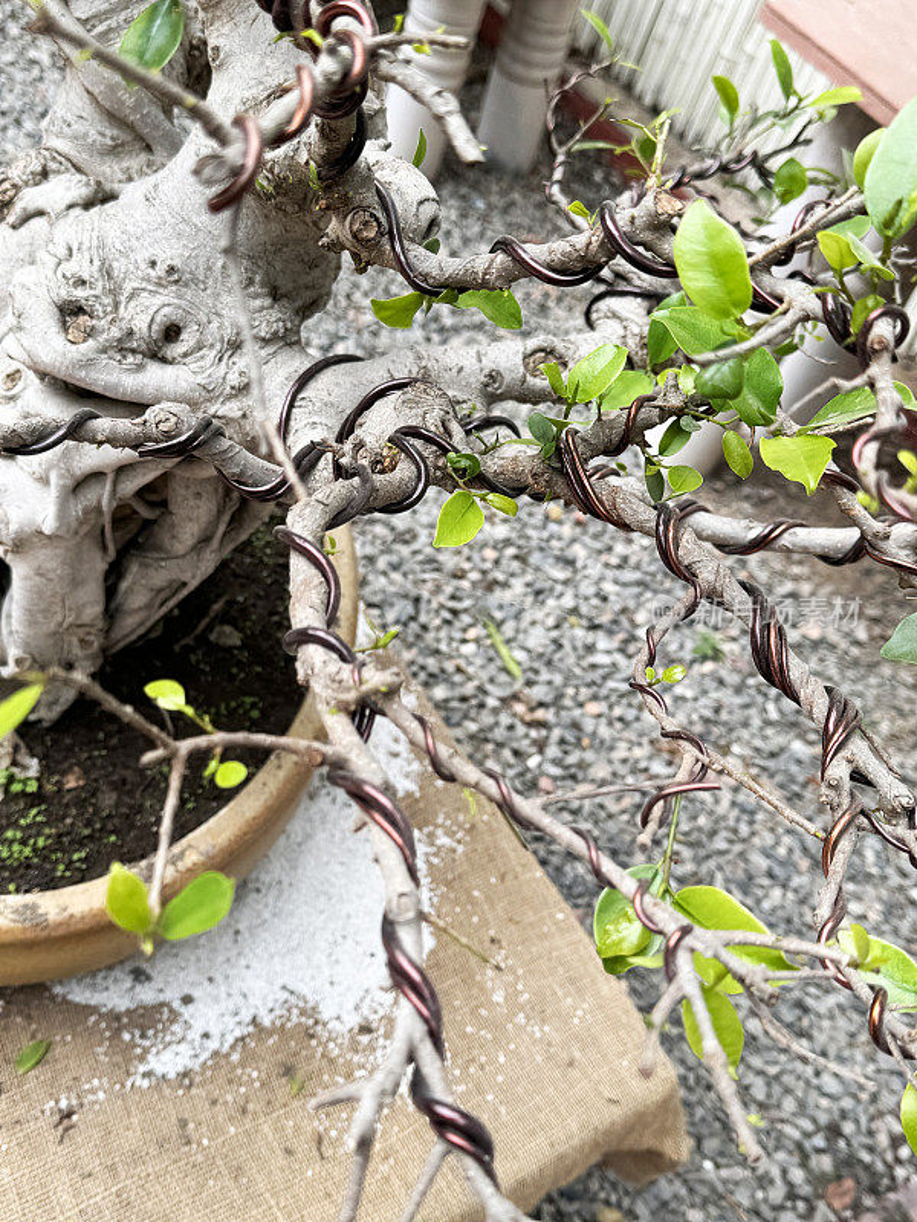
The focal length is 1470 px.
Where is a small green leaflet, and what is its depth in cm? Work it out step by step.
Position in the image: (726, 918)
Edge pixels: (690, 888), (771, 970)
Size in pixels = sqrt((771 - 690)^2 + (970 - 888)^2) = 115 px
Actual size ≈ 4.2 cm
Distance = focal length * actual size / size in pixels = 1470 * 4.2 / 115 = 53.7 cm
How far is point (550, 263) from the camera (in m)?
0.587
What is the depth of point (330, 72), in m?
0.449
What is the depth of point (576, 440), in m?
0.617
